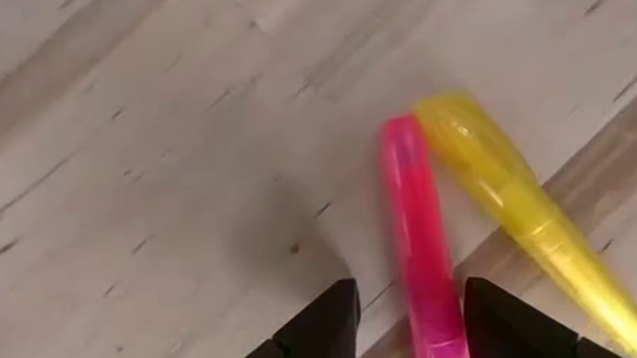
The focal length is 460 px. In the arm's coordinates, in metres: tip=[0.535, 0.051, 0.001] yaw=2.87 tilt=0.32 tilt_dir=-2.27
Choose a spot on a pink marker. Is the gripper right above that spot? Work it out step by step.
Pink marker: pixel (423, 269)
Going straight down, the gripper lands at: (413, 295)
Error right in the picture ~ 0.001 m
Error up in the picture ~ 0.007 m
Picture right, in the arm's axes = (cos(yaw), sin(yaw)) = (cos(2.87), sin(2.87)) = (-0.963, 0.268)
Picture up, in the arm's axes = (-sin(yaw), cos(yaw)) = (-0.268, -0.963)
Move = error right * picture right + error up * picture up = 0.001 * (-0.963, 0.268) + 0.007 * (-0.268, -0.963) = (-0.003, -0.006) m
Goal = tip + move = (0.535, 0.051) + (-0.003, -0.006) = (0.532, 0.045) m
Length of the move = sqrt((-0.003)**2 + (-0.006)**2) = 0.007 m
Lined up (within 0.02 m)? 0.007 < 0.02, so yes
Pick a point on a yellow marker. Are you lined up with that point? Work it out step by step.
Yellow marker: pixel (532, 239)
Going straight down, the gripper lands at: (413, 295)
Error right in the picture ~ 0.028 m
Error up in the picture ~ 0.013 m
Picture right, in the arm's axes = (cos(yaw), sin(yaw)) = (cos(2.87), sin(2.87)) = (-0.963, 0.268)
Picture up, in the arm's axes = (-sin(yaw), cos(yaw)) = (-0.268, -0.963)
Move = error right * picture right + error up * picture up = 0.028 * (-0.963, 0.268) + 0.013 * (-0.268, -0.963) = (-0.030, -0.005) m
Goal = tip + move = (0.535, 0.051) + (-0.030, -0.005) = (0.505, 0.046) m
Length of the move = sqrt((-0.030)**2 + (-0.005)**2) = 0.030 m
Lined up (within 0.02 m)? 0.030 >= 0.02, so no
